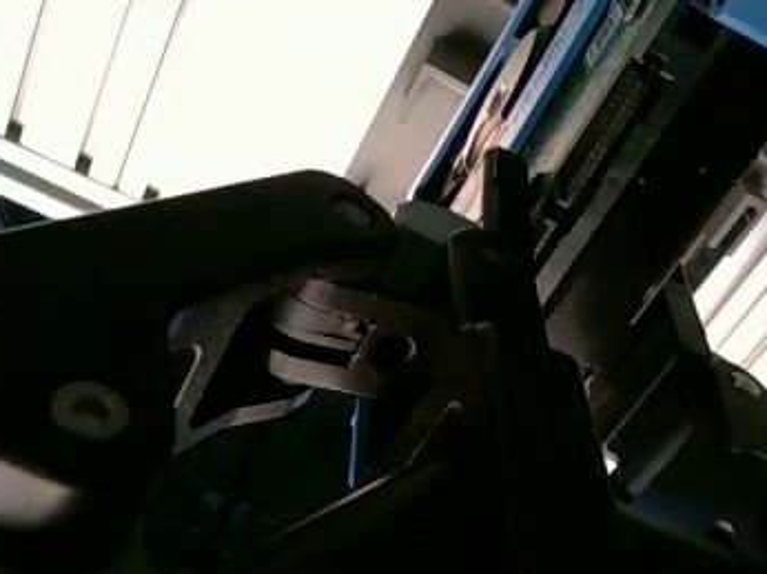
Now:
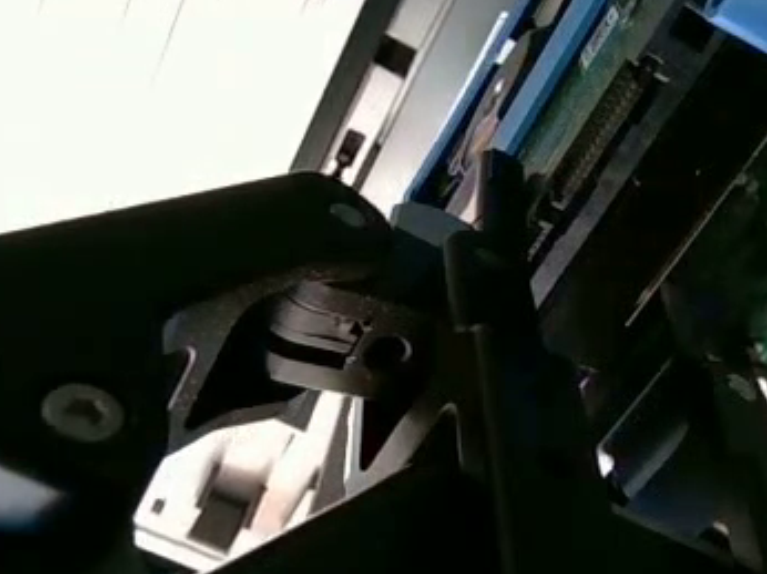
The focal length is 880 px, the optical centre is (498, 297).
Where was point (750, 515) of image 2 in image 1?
on the gripper
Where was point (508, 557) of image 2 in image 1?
on the gripper
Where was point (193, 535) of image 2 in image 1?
hidden
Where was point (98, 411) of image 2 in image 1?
on the gripper
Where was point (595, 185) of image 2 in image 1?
moved
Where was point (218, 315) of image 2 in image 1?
on the gripper
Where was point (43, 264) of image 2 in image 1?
on the gripper
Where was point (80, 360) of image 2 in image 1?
on the gripper
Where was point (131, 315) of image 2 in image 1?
on the gripper
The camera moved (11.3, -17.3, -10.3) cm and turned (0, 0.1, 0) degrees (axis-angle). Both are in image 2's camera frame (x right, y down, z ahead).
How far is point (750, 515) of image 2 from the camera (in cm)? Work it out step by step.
In image 1: it moves with the camera, so can't triangulate
Depth by eye ≈ 9.5 cm
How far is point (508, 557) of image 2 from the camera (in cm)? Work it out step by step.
In image 1: it moves with the camera, so can't triangulate
Depth by eye ≈ 7.3 cm
